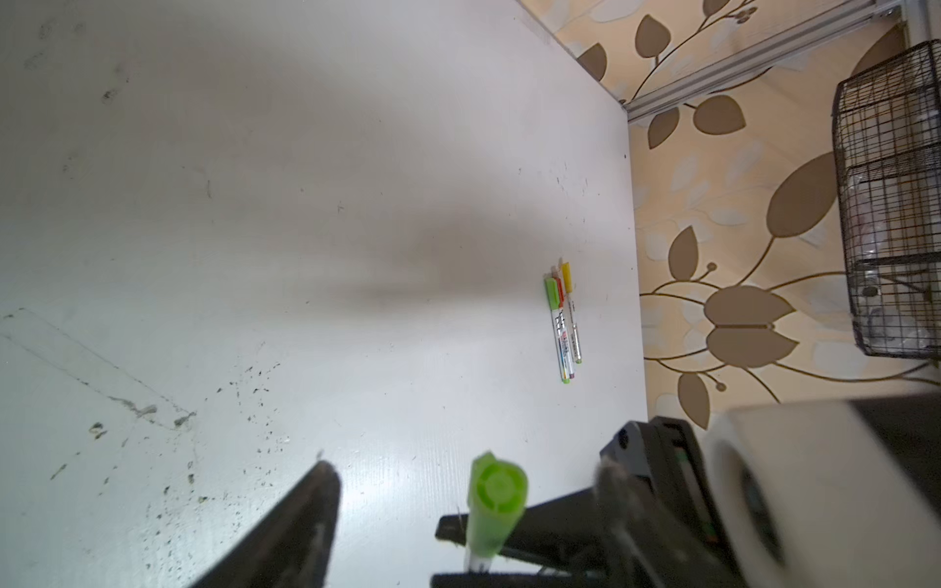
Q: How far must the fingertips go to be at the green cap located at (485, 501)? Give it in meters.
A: My estimate: 0.007m.
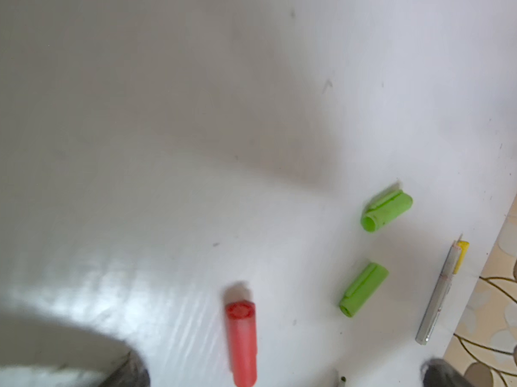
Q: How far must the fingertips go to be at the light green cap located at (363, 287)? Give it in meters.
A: My estimate: 0.101m.
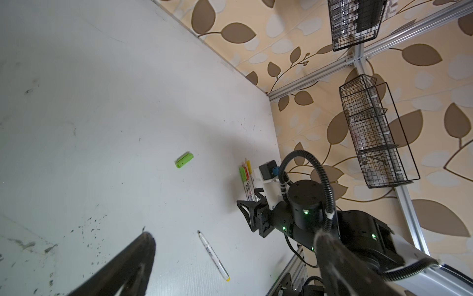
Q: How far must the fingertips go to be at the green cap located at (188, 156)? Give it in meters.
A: My estimate: 0.262m.
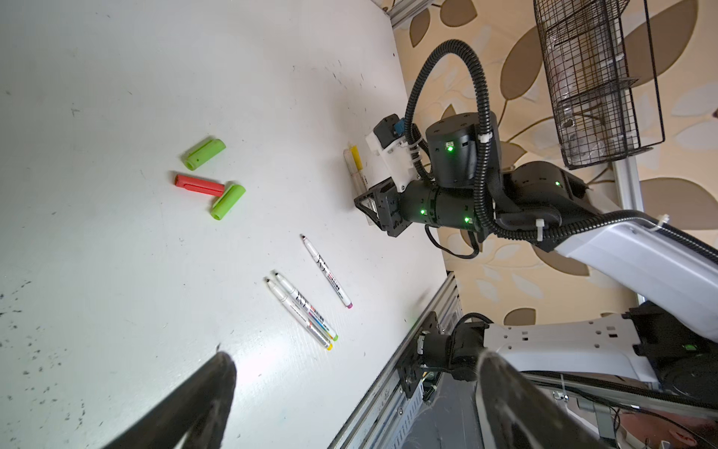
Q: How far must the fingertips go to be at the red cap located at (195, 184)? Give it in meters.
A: My estimate: 0.219m.
